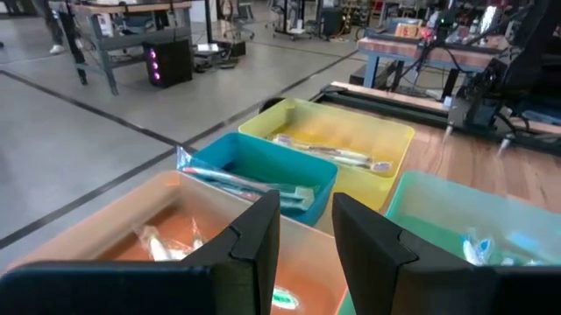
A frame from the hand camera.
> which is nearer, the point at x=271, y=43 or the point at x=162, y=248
The point at x=162, y=248.
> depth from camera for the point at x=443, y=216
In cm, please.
38.0 cm.
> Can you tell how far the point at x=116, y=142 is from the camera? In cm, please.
228.0 cm.
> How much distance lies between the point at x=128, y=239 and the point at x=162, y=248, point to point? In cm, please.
4.8 cm.
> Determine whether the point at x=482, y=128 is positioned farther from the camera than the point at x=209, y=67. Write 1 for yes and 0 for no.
0
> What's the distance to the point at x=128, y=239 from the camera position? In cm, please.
33.2 cm.
